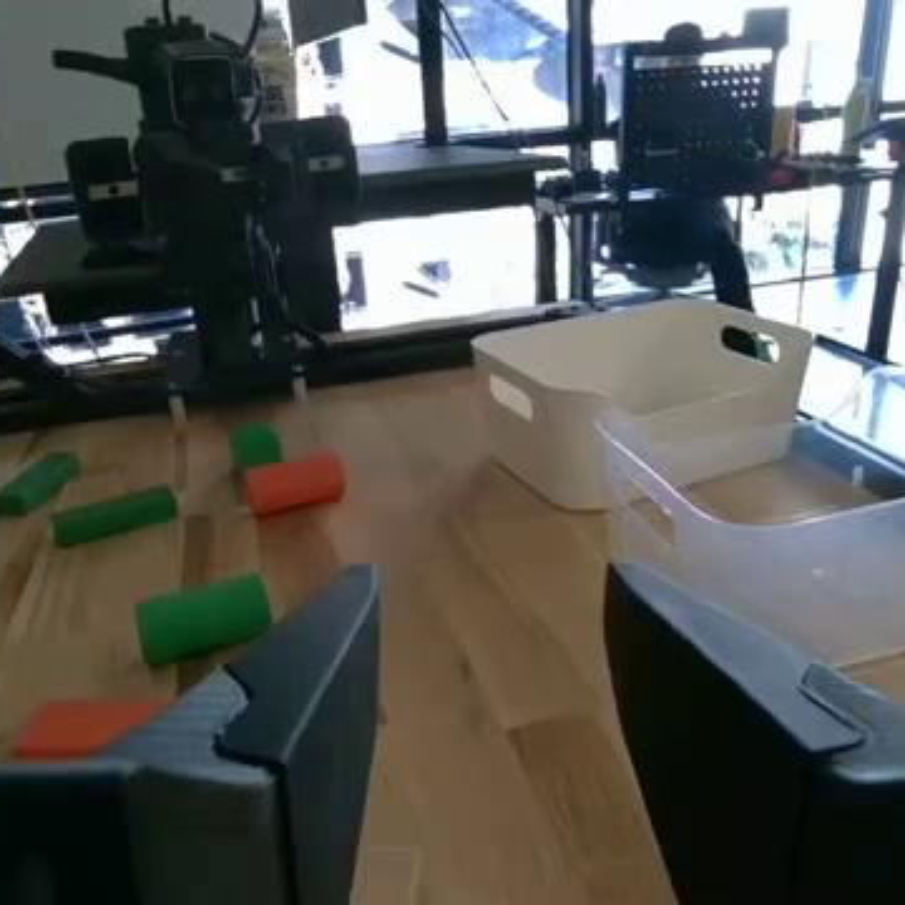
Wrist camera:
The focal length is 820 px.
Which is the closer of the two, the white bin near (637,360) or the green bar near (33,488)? The nearer one is the green bar.
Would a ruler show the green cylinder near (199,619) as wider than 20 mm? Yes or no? Yes.
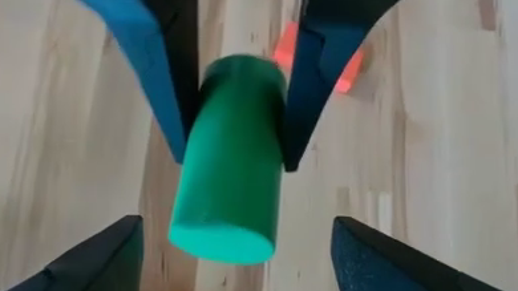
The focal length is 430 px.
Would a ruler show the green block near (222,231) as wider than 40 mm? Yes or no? No.
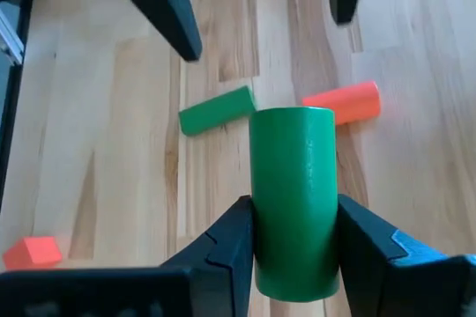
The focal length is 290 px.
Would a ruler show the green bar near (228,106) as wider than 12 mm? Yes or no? Yes.
